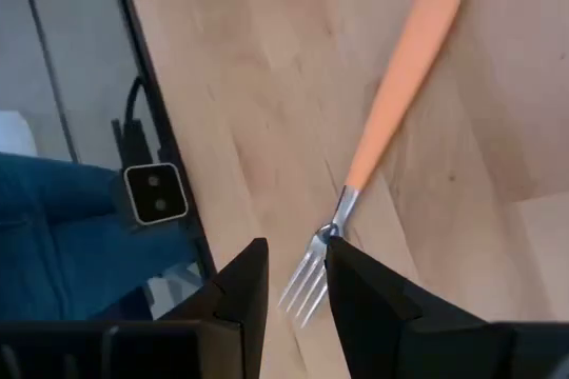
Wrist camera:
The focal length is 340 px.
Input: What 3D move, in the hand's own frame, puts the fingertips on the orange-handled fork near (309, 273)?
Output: 0.6 inches right, 2.7 inches down and 3.4 inches forward.
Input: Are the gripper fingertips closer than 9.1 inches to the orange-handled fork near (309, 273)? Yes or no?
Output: Yes.
